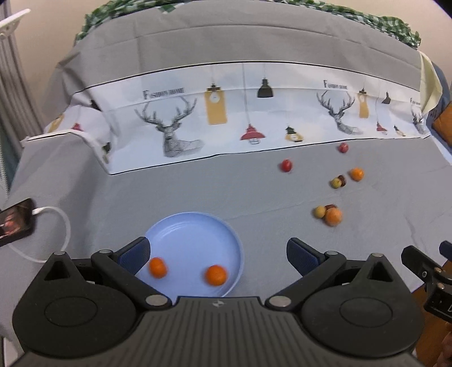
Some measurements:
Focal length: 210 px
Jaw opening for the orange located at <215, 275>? 1.5 in
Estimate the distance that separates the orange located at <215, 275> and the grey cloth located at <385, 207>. 18.4 in
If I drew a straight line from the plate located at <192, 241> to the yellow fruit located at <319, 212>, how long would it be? 11.0 in
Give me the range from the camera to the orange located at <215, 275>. 12.9 in
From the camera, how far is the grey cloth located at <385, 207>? 16.9 in
